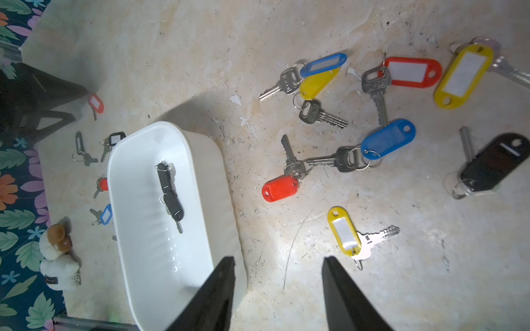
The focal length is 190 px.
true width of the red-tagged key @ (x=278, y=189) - 0.024m
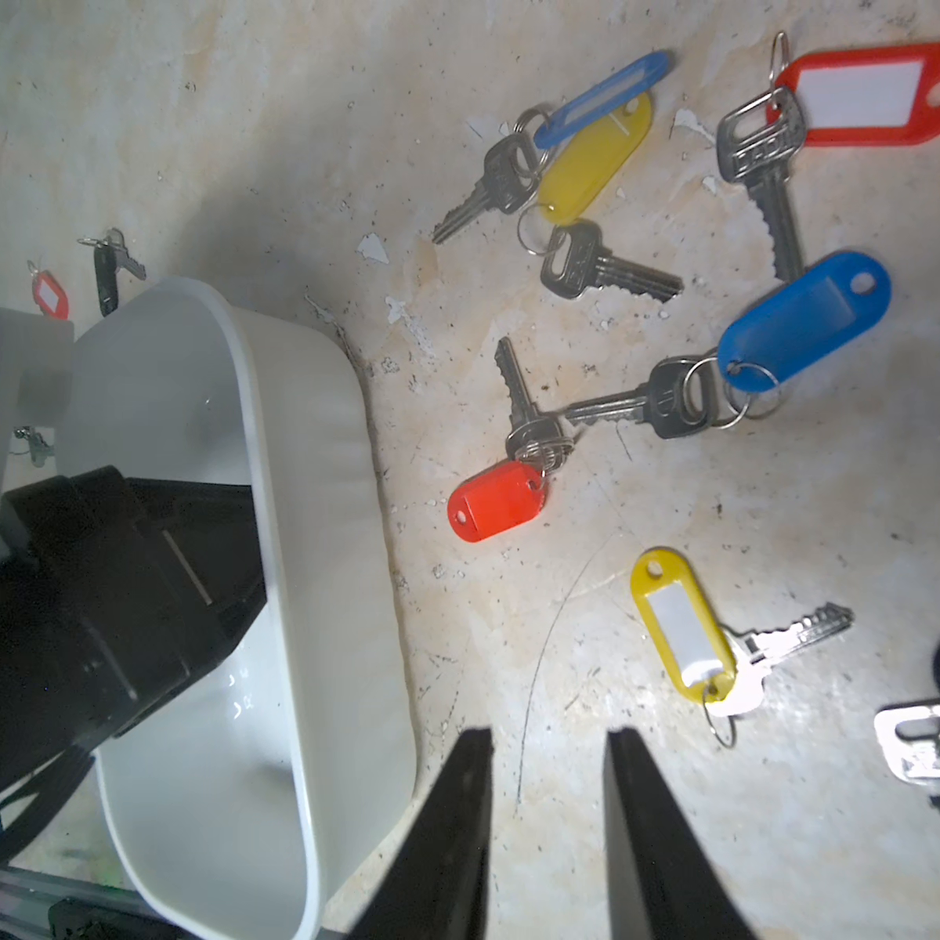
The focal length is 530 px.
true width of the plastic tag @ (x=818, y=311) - 0.021m
